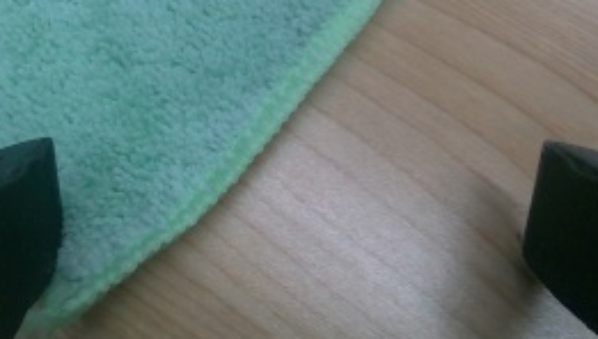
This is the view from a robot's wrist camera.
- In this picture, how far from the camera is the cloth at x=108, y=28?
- Roughly 3.8 in.
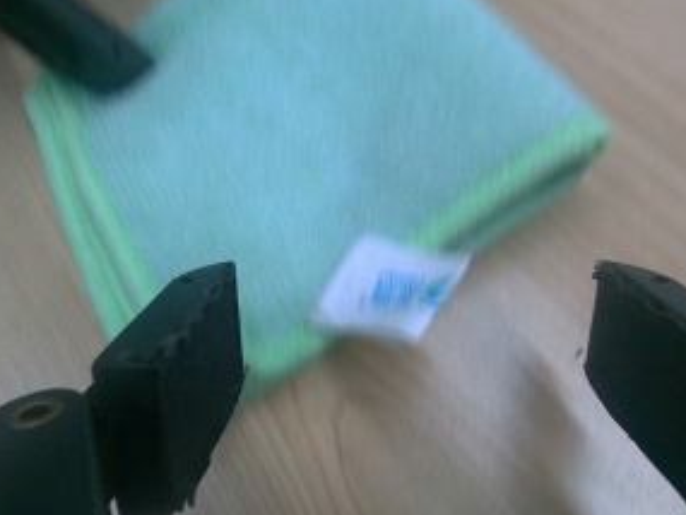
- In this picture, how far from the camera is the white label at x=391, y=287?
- Roughly 4.9 in.
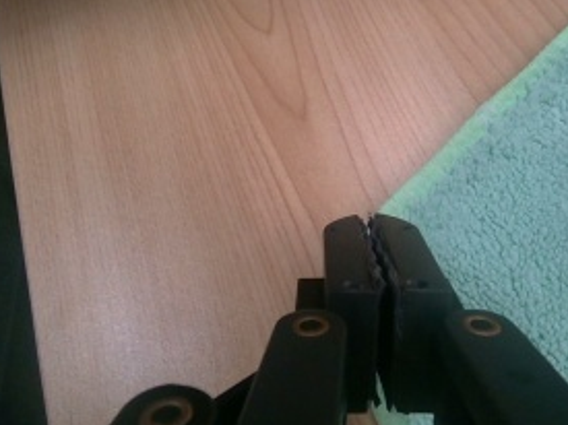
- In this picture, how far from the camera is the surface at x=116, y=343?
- Roughly 5.3 in.
